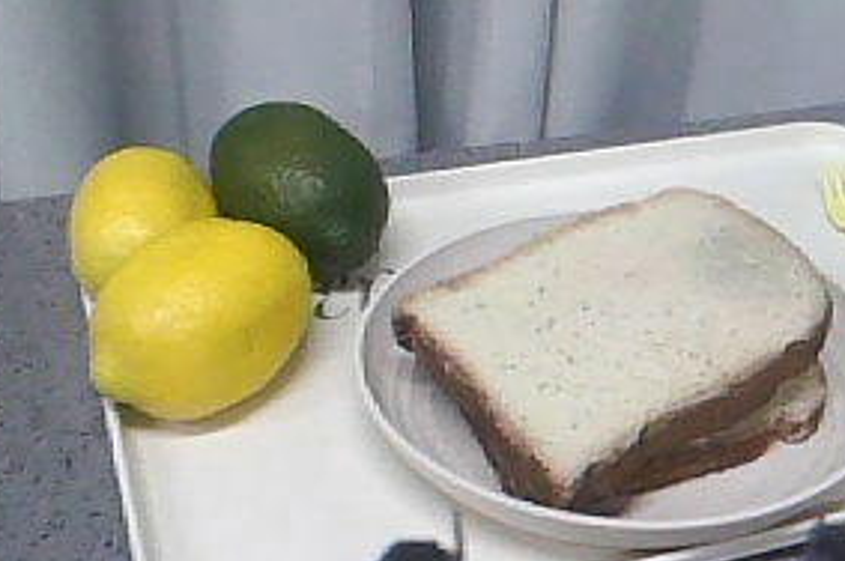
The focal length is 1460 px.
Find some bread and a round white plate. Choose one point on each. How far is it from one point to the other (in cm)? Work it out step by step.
Bread: pixel (613, 359), depth ≈ 49.6 cm
Round white plate: pixel (759, 493), depth ≈ 50.9 cm
Gap across the image ≈ 6.9 cm
Depth gap = 50.9 - 49.6 = 1.3 cm
Straight-line distance = √(gap across the image² + depth gap²) = √(6.9² + 1.3²) = 7.0 cm
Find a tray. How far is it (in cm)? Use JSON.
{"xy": [261, 514], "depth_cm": 48.7}
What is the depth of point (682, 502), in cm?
50.0
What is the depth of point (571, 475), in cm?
45.6
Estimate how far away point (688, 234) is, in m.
0.54
